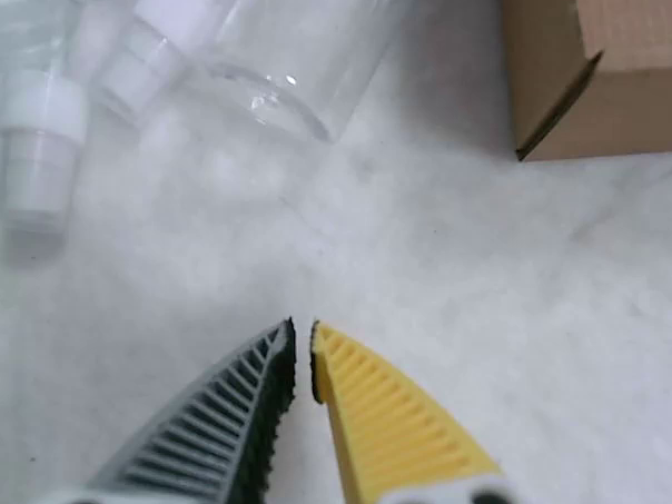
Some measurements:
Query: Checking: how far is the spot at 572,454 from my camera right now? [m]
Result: Around 0.154 m
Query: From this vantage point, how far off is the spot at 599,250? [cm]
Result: Around 16.6 cm
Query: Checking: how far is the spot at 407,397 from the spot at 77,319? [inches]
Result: Around 5.1 in
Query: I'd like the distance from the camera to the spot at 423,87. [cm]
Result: Around 18.0 cm
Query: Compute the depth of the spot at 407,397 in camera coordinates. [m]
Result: Around 0.101 m
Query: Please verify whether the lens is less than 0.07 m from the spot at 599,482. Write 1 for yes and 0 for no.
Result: 0
